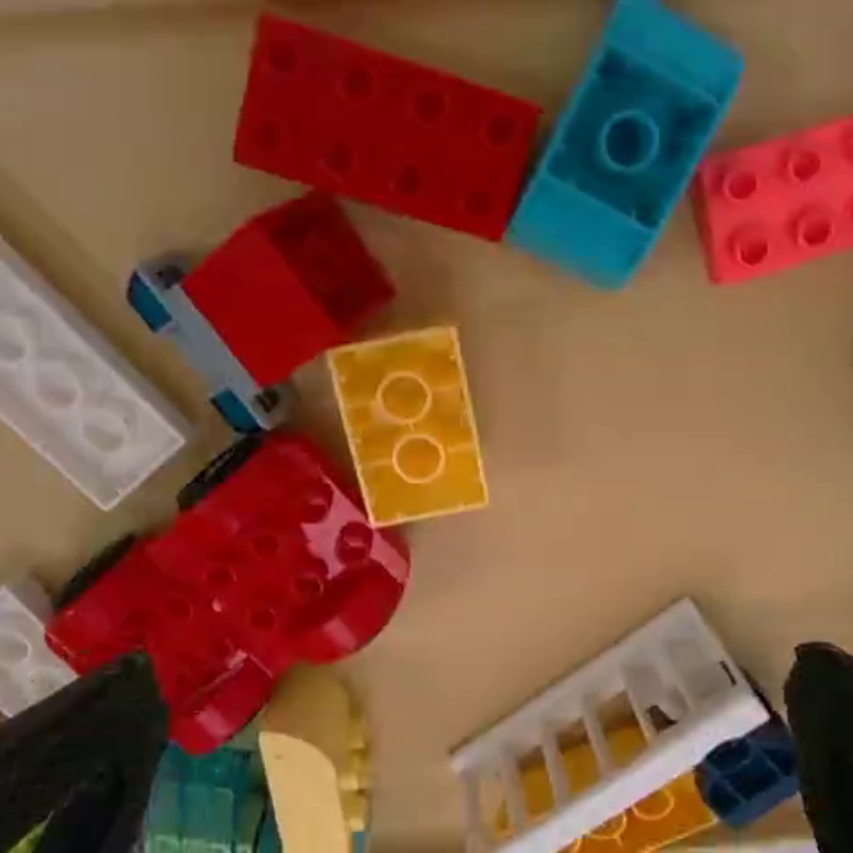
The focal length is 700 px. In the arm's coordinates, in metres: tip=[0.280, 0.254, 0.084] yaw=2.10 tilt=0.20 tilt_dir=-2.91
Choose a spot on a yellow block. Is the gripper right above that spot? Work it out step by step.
Yellow block: at (409, 429)
Where the gripper would land: (457, 472)
Offset right in the image: about -0.011 m
Offset up in the image: about 0.012 m
Image right, in the arm's axes = (cos(yaw), sin(yaw)) = (cos(2.10), sin(2.10)) = (-0.505, 0.863)
Image up, in the arm's axes = (-sin(yaw), cos(yaw)) = (-0.863, -0.505)
Move = offset right * image right + offset up * image up = -0.011 * (-0.505, 0.863) + 0.012 * (-0.863, -0.505) = (-0.005, -0.016) m
Goal = tip + move = (0.280, 0.254) + (-0.005, -0.016) = (0.275, 0.238) m
Distance to move = sqrt((-0.005)^2 + (-0.016)^2) = 0.017 m
Lined up (within 0.02 m)? 0.017 < 0.02, so yes
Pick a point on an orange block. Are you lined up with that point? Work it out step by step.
Orange block: at (647, 816)
Where the gripper would land: (457, 472)
Offset right in the image: about 0.060 m
Offset up in the image: about -0.116 m
Image right, in the arm's axes = (cos(yaw), sin(yaw)) = (cos(2.10), sin(2.10)) = (-0.505, 0.863)
Image up, in the arm's axes = (-sin(yaw), cos(yaw)) = (-0.863, -0.505)
Move = offset right * image right + offset up * image up = 0.060 * (-0.505, 0.863) + (-0.116) * (-0.863, -0.505) = (0.070, 0.110) m
Goal = tip + move = (0.280, 0.254) + (0.070, 0.110) = (0.350, 0.364) m
Distance to move = sqrt(0.070^2 + 0.110^2) = 0.130 m
Lined up (within 0.02 m)? 0.130 >= 0.02, so no
